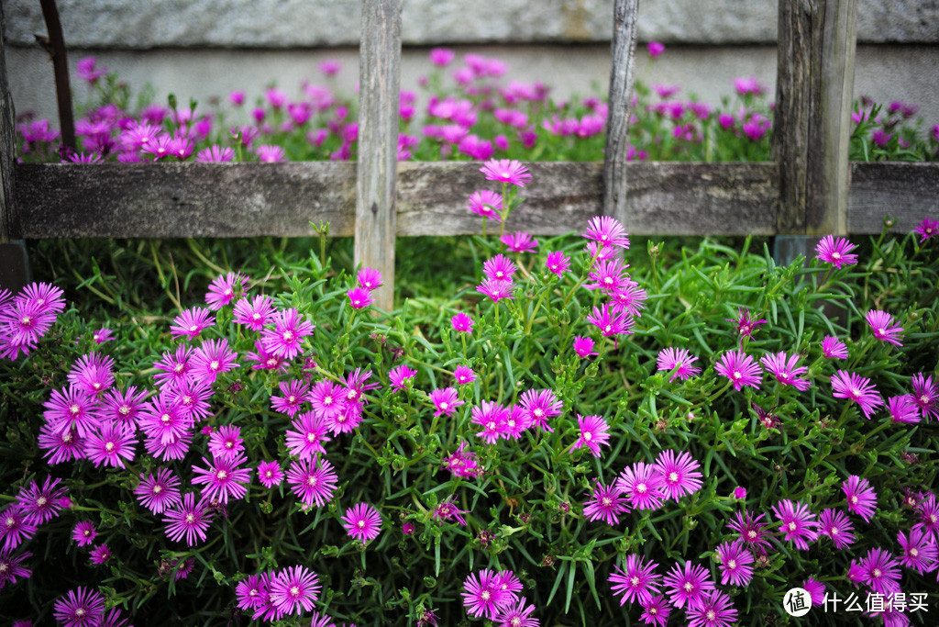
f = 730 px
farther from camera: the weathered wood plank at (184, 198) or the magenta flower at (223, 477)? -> the weathered wood plank
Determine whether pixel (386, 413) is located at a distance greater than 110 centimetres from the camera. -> no
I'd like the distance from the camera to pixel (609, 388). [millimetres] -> approx. 698 millimetres
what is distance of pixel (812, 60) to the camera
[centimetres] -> approx. 75.7 centimetres
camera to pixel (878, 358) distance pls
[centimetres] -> approx. 67.3 centimetres
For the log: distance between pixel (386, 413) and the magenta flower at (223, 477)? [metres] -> approx. 0.139 metres
